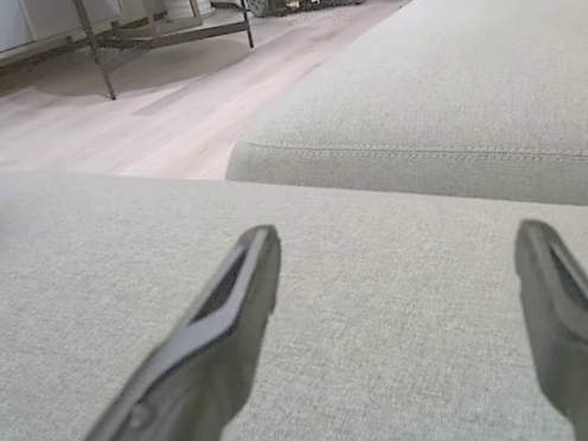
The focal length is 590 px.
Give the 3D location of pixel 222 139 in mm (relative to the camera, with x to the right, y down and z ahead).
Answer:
(-187, -219, 1614)

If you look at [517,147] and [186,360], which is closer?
[186,360]

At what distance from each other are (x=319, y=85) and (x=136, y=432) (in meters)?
0.624

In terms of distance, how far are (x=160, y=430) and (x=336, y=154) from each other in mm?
501

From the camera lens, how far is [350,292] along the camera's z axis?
0.893 feet

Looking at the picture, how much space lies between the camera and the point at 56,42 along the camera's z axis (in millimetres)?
2627

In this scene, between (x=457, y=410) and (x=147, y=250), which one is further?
(x=147, y=250)

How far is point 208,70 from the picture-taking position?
2.340 metres

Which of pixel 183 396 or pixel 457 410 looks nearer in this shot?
pixel 183 396

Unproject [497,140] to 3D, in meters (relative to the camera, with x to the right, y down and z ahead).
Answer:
(0.180, -0.071, 0.498)

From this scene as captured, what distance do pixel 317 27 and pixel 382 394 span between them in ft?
9.034

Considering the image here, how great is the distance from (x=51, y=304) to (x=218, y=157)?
3.956ft

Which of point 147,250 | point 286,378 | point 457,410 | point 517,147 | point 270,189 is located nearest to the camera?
point 457,410

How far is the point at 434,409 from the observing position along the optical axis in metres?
0.199

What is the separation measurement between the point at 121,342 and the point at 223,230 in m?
0.104

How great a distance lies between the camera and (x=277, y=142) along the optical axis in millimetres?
602

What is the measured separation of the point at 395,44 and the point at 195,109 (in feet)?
4.065

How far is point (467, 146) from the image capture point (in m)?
0.506

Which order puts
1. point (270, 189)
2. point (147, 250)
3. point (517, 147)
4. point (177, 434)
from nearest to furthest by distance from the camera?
point (177, 434) → point (147, 250) → point (270, 189) → point (517, 147)

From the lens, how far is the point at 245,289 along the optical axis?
0.309 feet

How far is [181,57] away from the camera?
2.605 metres

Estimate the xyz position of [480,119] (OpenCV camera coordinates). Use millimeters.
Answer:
(172, -94, 519)

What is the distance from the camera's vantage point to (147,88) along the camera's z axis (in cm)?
223.4
